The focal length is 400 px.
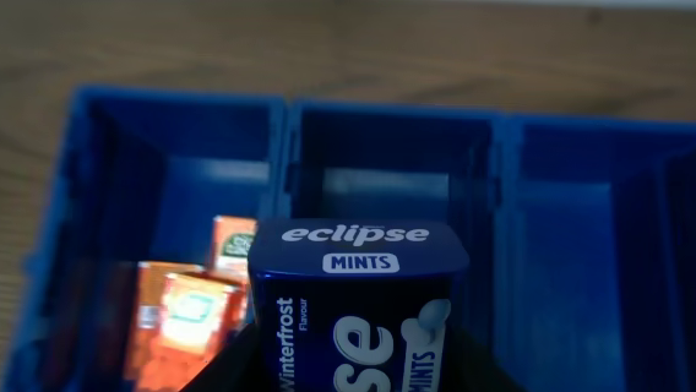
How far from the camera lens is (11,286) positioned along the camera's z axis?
281mm

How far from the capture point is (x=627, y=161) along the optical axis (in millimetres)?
228

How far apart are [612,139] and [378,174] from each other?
0.137 metres

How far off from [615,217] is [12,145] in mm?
432

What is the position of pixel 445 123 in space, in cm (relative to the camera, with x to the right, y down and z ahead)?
(5.1, -3.8, 20.6)

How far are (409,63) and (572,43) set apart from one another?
4.97 inches

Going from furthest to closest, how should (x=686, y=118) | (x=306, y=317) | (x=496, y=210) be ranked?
(x=686, y=118) > (x=496, y=210) > (x=306, y=317)

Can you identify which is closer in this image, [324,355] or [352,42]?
[324,355]

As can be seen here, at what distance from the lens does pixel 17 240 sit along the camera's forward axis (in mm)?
288

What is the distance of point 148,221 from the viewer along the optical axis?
26.5cm

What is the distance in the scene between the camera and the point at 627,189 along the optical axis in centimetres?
24.7

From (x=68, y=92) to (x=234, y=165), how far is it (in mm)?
150

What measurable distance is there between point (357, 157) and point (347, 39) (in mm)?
110

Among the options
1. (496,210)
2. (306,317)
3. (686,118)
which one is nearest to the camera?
(306,317)

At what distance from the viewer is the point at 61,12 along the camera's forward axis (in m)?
0.328

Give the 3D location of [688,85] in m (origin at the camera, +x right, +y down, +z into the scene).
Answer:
(0.254, -0.083, 0.285)

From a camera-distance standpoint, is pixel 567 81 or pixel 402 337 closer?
pixel 402 337

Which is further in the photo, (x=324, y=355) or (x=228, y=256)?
(x=228, y=256)

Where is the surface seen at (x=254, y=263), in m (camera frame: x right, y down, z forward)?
(-0.014, 0.010, 0.062)

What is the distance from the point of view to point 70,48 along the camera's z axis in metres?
0.320

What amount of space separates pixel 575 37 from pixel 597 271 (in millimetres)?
178

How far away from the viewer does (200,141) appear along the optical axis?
257mm

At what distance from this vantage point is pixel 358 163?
26.3cm
